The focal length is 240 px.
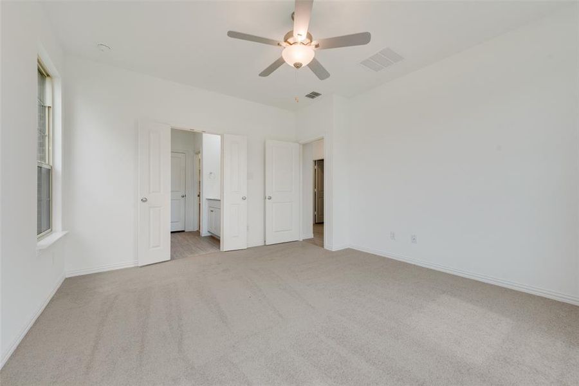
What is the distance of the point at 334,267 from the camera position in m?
3.19

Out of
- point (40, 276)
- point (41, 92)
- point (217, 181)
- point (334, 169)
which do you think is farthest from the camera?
point (217, 181)

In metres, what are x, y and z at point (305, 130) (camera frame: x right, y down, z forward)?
(0.31, -1.25, 4.70)

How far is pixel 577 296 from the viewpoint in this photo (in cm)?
213

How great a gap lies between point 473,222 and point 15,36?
4421mm

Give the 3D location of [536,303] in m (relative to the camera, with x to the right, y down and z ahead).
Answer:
(2.26, 1.01, 2.17)

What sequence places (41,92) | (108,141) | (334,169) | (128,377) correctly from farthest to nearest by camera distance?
(334,169)
(108,141)
(41,92)
(128,377)

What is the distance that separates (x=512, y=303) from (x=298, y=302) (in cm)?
195

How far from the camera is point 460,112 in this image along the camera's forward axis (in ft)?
9.40

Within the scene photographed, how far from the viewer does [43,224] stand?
242 centimetres

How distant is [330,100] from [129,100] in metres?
3.06

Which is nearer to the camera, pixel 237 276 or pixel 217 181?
pixel 237 276

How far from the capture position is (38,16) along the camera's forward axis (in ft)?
6.68

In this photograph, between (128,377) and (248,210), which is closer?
(128,377)

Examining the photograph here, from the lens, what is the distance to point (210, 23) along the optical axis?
2377 millimetres

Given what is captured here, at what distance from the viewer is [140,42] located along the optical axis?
2652 millimetres

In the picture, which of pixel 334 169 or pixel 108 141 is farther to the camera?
pixel 334 169

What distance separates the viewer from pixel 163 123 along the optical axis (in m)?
3.49

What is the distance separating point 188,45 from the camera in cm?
272

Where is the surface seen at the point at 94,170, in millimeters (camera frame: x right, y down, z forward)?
(-2500, -293, 3035)

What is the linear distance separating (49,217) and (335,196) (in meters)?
3.76

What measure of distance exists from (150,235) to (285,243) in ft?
7.60

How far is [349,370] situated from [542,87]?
3111 mm
